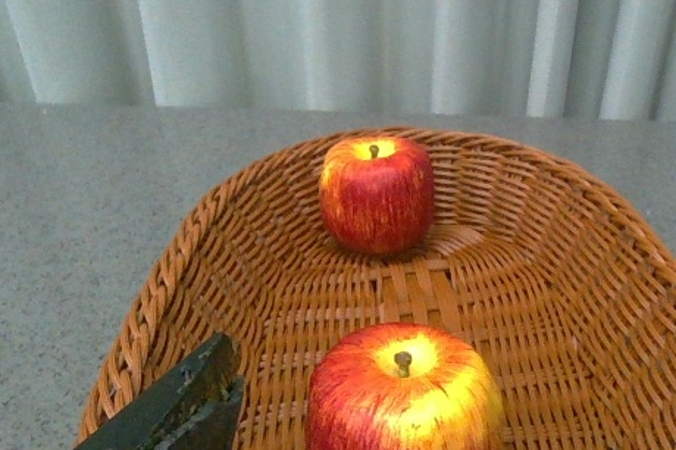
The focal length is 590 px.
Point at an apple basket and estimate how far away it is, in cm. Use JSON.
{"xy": [538, 265], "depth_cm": 36.1}
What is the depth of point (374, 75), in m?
0.655
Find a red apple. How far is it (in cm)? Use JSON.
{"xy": [378, 186], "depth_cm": 32.4}
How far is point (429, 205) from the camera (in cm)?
34.6
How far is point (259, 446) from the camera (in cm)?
24.7
